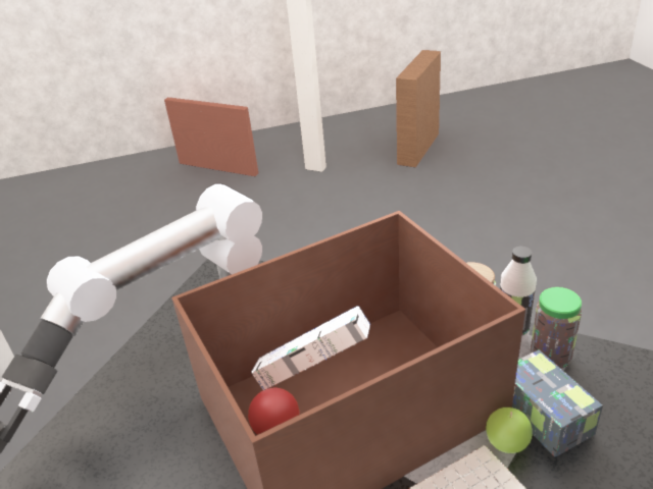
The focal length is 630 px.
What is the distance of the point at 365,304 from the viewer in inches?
44.51

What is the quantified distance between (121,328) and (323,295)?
140.0 cm

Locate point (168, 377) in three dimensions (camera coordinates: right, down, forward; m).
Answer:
(-0.274, 0.231, 1.098)

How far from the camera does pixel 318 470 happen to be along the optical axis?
794 millimetres

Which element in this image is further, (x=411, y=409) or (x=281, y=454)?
(x=411, y=409)

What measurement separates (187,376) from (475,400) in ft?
1.62

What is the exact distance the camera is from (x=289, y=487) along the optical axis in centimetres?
78.1

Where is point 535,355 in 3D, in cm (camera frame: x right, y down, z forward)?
(32.5, 17.2, 98.3)

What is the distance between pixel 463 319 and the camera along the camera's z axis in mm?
987

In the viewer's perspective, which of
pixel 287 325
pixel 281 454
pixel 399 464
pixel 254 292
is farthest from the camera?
pixel 287 325

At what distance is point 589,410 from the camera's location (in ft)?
2.92

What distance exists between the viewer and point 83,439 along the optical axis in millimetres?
1004

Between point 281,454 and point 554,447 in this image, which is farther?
point 554,447

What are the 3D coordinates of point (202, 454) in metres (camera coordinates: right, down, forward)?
(-0.189, 0.321, 0.962)

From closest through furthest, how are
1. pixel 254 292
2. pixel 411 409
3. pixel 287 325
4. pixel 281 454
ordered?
pixel 281 454
pixel 411 409
pixel 254 292
pixel 287 325

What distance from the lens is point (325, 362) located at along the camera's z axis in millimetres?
1093

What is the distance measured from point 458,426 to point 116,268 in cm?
57.4

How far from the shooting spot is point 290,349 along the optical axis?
94.8cm

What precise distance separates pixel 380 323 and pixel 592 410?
396 mm

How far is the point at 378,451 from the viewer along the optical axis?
0.84m

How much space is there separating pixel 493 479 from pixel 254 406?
1.159ft

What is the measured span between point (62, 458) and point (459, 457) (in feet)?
1.98

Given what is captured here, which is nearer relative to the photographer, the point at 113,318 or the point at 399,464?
the point at 399,464
